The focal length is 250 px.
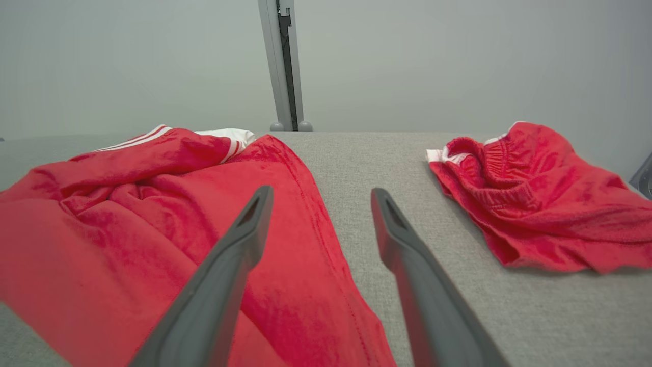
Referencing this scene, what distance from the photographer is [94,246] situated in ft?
0.581

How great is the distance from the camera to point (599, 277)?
0.539ft

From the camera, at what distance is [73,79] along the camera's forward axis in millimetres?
628

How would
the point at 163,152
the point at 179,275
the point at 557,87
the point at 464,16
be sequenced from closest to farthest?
1. the point at 179,275
2. the point at 163,152
3. the point at 464,16
4. the point at 557,87

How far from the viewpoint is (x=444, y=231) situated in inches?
7.93

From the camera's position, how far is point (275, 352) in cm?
13.8

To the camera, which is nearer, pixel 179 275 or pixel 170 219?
pixel 179 275

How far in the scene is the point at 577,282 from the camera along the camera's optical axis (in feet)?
0.535

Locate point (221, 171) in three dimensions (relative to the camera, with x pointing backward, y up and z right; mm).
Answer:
(-254, 8, -105)

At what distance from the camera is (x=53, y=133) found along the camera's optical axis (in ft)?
2.398

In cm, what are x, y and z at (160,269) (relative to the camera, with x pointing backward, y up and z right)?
(-17.5, -6.5, -11.8)

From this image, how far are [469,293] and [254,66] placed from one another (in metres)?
0.612

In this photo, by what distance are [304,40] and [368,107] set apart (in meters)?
0.219

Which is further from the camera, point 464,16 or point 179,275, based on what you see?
point 464,16

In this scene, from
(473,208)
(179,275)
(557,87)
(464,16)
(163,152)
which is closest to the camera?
(179,275)

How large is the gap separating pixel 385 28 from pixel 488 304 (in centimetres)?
55.3

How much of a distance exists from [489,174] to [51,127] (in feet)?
3.648

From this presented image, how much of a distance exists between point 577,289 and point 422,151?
19.7 cm

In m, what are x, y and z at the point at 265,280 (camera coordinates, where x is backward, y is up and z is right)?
(-0.161, -0.065, -0.038)

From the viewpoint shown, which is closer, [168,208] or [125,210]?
[125,210]

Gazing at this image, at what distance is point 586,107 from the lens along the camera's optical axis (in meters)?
0.582

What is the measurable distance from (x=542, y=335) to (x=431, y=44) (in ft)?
1.868

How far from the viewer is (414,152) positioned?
30.9cm
